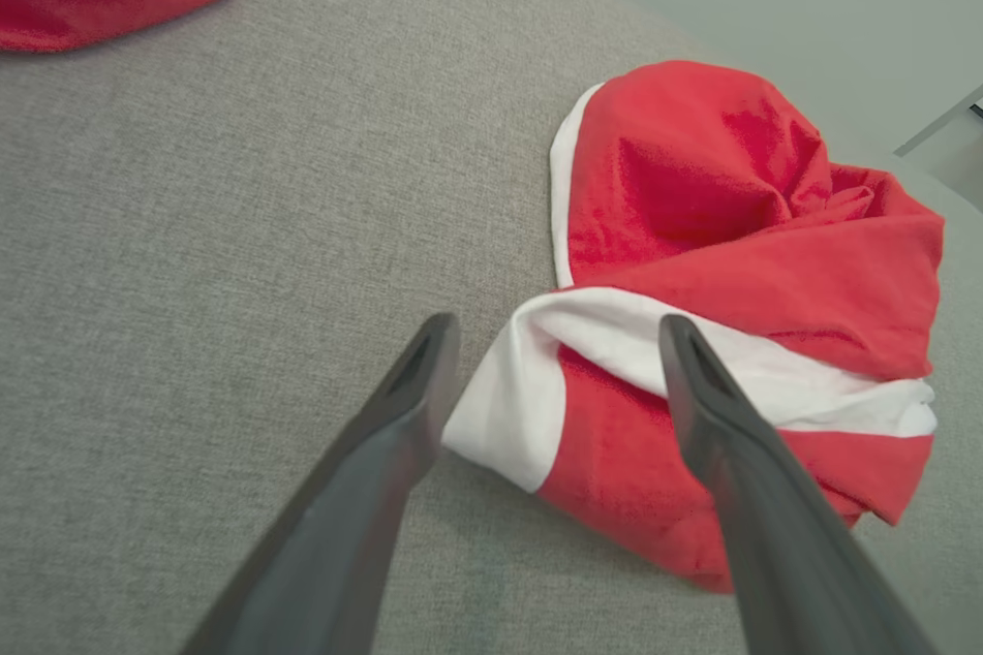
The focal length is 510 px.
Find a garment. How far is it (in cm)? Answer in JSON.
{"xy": [737, 286], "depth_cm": 15.4}
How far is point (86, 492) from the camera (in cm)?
11.6
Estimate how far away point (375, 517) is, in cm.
6.6
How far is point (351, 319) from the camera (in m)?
0.154
